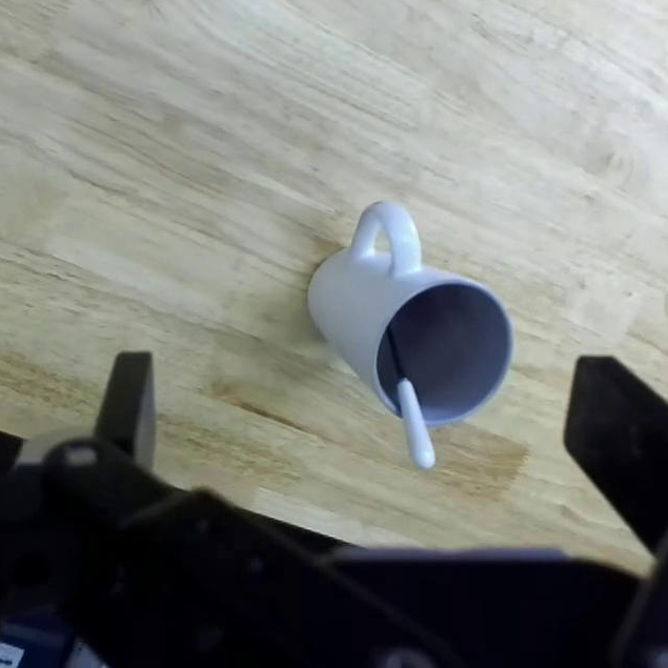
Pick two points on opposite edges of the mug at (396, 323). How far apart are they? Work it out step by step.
True span ≈ 13.6 cm
Edge pixels: (328, 258), (482, 405)
Apparent span = sqrt((482 - 328)^2 + (405 - 258)^2) = 213 px
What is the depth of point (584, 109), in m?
0.54
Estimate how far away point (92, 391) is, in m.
0.51
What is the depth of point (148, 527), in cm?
9.1
